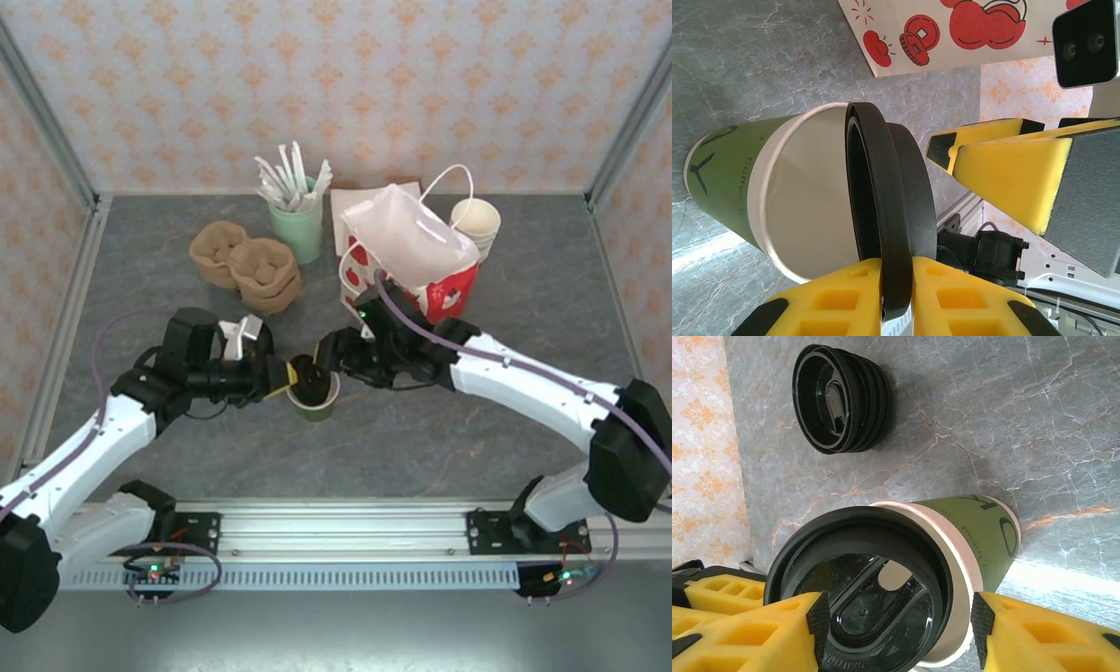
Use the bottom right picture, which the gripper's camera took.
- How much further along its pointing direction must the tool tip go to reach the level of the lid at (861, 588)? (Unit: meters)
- 0.024 meters.
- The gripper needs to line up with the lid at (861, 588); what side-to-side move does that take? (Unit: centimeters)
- Left 1.7 centimeters.
